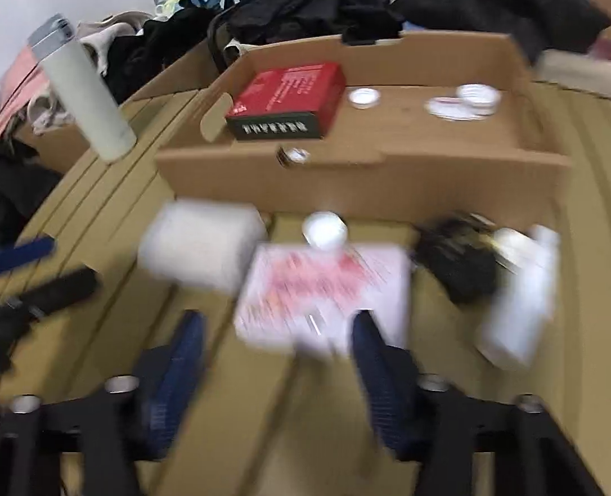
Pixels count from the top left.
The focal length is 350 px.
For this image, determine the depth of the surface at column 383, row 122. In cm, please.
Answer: I'd estimate 31.5 cm.
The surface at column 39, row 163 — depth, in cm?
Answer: It's 72.9 cm away.
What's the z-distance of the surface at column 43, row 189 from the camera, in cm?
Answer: 62.2 cm from the camera.
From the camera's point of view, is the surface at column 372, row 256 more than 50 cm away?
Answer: No.
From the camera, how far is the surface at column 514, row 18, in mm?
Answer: Close to 304 mm.
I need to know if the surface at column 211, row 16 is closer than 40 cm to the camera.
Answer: No.
